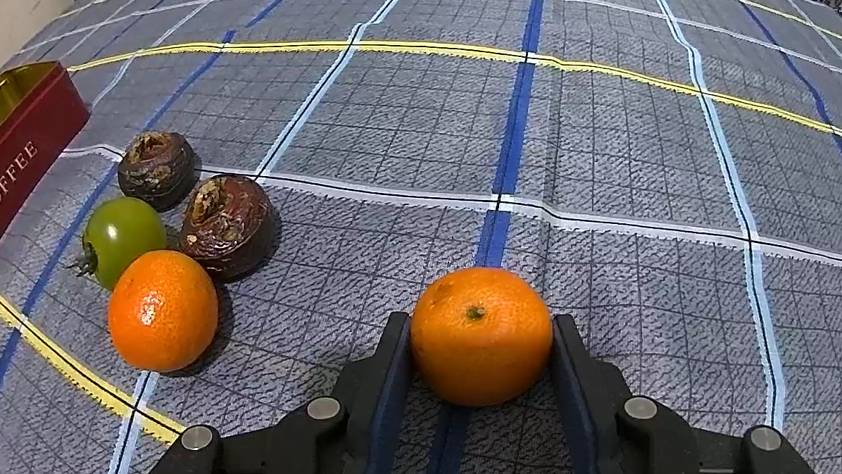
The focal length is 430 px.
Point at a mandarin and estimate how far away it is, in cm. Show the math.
Pixel: (481, 337)
Opposite edges: (410, 337), (552, 337)
Span in pixels = 552 − 410 = 142 px
True span ≈ 3.6 cm
Distance from the camera = focal length × true span / span in pixels = 430 × 3.6 / 142 = 10.9 cm
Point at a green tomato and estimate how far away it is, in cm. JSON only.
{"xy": [122, 238], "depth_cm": 11.3}
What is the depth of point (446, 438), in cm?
10.7
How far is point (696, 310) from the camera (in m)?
0.13
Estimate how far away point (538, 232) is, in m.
0.15
